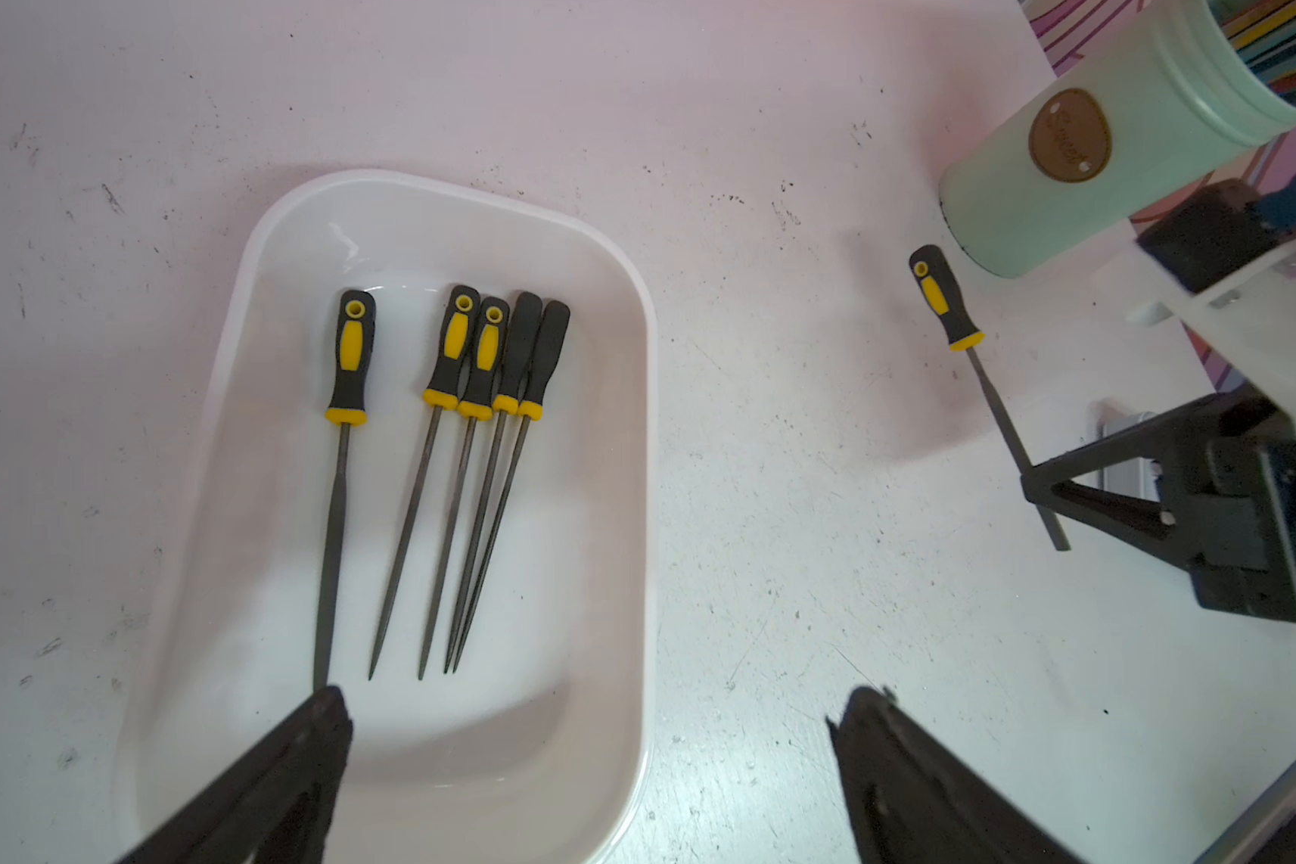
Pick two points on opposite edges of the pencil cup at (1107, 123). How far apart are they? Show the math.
Physical size ≈ 9.7 cm
Opposite edges: (1076, 65), (1150, 203)
Apparent size = sqrt((1150 - 1076)^2 + (203 - 65)^2) = 157 px
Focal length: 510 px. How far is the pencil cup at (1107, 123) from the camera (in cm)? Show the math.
Depth = focal length * physical size / apparent size = 510 * 9.7 / 157 = 31.5 cm
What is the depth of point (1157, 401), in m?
0.434
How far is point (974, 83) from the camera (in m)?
0.481
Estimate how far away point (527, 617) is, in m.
0.246
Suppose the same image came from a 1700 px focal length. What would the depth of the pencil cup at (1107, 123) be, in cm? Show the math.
Depth = focal length * physical size / apparent size = 1700 * 9.7 / 157 = 105.0 cm
